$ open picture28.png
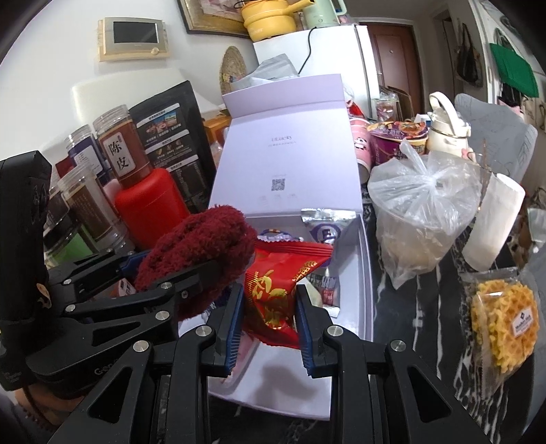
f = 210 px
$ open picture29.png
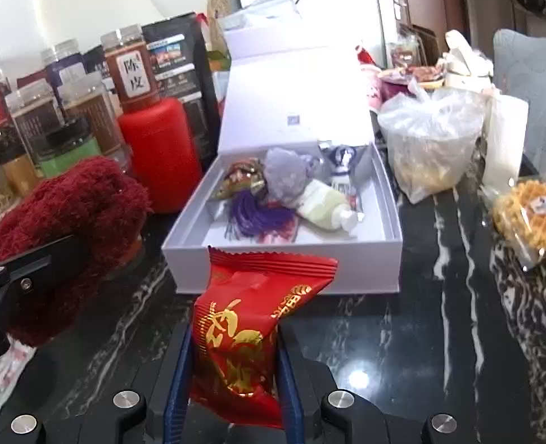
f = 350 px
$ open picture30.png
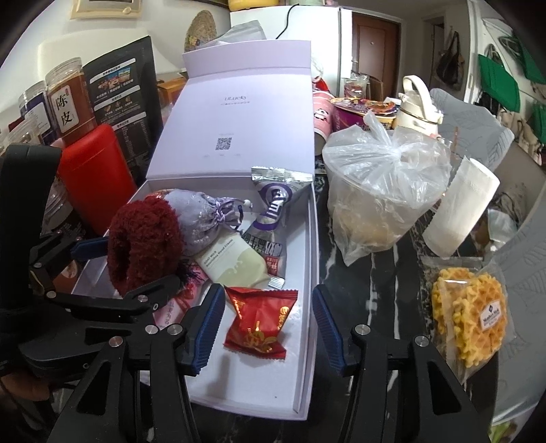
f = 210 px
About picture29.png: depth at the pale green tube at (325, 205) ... 38.6 centimeters
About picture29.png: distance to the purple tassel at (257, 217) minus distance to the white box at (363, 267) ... 10.5 centimeters
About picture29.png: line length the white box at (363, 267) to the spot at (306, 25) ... 44.5 centimeters
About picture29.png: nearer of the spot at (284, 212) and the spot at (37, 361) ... The spot at (37, 361)
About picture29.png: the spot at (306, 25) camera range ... 53.0 centimeters
